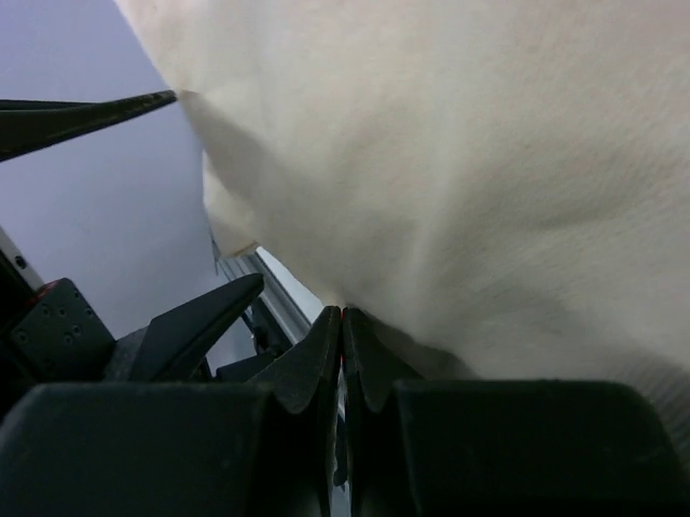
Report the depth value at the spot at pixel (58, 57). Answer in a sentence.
It's 45.6 centimeters away.
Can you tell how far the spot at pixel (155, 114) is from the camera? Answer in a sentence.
The camera is 52.4 centimeters from the spot at pixel (155, 114).
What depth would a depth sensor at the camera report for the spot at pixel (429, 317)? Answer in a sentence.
It's 10.8 centimeters away.
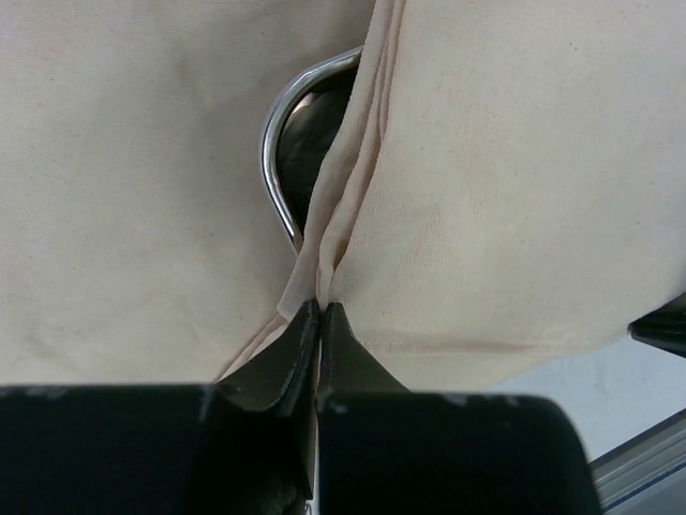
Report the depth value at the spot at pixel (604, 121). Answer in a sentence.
It's 15.5 centimeters away.
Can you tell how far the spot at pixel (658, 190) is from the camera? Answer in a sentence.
The camera is 17.6 centimeters from the spot at pixel (658, 190).
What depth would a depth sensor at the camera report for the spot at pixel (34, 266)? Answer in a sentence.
It's 16.7 centimeters away.
